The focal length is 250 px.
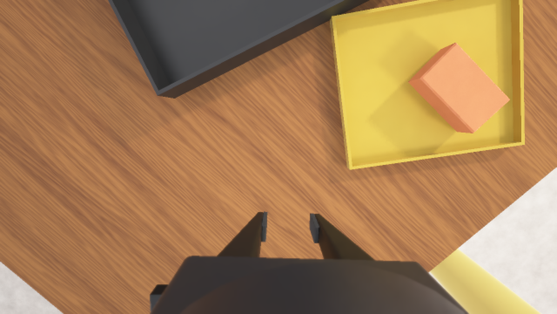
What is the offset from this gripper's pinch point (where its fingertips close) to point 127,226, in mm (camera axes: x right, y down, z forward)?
(-177, 41, 135)

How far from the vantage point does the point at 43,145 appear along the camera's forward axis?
0.275m

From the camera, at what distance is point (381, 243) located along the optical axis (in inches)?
10.84

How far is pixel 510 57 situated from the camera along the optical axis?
0.780ft

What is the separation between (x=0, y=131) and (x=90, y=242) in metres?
0.154

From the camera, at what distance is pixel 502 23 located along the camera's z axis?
23.4 centimetres

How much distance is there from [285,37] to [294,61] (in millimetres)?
26

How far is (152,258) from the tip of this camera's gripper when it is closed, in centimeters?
22.1

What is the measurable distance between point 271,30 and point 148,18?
0.397ft

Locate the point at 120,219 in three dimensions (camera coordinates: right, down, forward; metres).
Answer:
(-0.178, 0.071, 0.285)

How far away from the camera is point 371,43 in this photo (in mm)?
242

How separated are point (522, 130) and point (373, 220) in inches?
6.38

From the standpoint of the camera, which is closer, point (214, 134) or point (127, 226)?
point (214, 134)

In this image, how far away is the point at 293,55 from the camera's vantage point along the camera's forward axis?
0.249 metres

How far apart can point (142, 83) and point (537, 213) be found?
4.547 ft

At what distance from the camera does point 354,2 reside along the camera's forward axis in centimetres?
22.6

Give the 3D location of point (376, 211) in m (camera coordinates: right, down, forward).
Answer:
(0.105, 0.058, 0.270)

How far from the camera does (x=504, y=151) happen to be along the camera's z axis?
0.834ft

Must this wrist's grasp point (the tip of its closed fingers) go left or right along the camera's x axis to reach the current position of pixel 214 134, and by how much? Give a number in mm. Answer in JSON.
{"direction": "left", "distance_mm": 73}

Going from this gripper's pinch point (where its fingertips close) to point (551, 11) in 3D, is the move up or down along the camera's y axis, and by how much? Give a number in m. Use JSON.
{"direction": "up", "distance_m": 0.171}

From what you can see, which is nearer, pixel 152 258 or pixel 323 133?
pixel 323 133

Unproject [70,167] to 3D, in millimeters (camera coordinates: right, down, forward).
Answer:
(-228, 11, 278)

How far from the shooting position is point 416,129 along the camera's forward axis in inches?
9.92

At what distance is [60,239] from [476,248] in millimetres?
1302

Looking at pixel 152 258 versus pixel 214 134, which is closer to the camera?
pixel 214 134
